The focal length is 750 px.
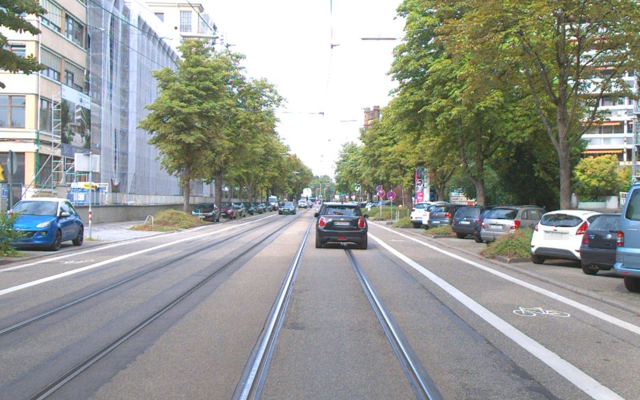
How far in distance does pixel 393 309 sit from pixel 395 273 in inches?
207

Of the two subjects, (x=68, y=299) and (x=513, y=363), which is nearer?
(x=513, y=363)

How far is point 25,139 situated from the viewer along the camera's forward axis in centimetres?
5761

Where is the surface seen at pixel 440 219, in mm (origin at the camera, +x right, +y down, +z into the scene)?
(6428, 982, 39489)

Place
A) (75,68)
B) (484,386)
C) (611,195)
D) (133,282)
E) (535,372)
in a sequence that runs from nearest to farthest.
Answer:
1. (484,386)
2. (535,372)
3. (133,282)
4. (611,195)
5. (75,68)

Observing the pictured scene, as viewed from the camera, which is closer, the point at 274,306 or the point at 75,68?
the point at 274,306

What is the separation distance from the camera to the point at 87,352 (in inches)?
292

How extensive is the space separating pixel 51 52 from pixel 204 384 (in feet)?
197

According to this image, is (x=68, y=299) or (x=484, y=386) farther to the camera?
(x=68, y=299)

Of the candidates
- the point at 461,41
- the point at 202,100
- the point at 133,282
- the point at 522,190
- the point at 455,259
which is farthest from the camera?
the point at 202,100

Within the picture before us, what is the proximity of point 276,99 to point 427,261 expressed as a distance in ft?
140

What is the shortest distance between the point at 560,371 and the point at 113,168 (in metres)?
70.4

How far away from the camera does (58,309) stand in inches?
403

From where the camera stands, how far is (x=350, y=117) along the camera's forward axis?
70.3 m

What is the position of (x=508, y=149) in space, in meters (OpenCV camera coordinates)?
(10.71, -2.76, 42.20)

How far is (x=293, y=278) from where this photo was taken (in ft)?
47.8

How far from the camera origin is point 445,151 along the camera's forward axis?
41.8 meters

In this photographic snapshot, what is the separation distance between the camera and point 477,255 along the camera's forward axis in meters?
22.4

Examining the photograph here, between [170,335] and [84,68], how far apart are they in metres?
65.3

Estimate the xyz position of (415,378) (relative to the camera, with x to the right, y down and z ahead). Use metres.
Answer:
(0.83, 1.48, 6.47)

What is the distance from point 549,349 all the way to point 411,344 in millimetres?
1489

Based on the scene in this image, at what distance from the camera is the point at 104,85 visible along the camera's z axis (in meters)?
69.7

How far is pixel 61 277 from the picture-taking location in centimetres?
1429
